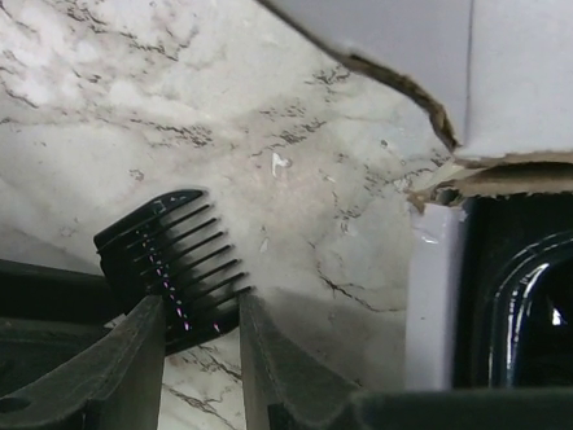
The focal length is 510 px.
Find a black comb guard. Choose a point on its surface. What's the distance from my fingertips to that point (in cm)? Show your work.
Where the fingertips would meet: pixel (200, 308), depth ≈ 14.9 cm
Black comb guard: pixel (167, 250), depth ≈ 16.6 cm
Forward = object depth - fingertip depth = 16.6 - 14.9 = 1.7 cm
Right of the fingertips ≈ -1.1 cm
Down from the fingertips ≈ -1.7 cm
Distance = √(forward² + right² + down²) = √(1.7² + (-1.1)² + (-1.7)²) = 2.6 cm
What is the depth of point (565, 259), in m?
0.10
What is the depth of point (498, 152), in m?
0.12
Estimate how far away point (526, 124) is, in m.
0.11
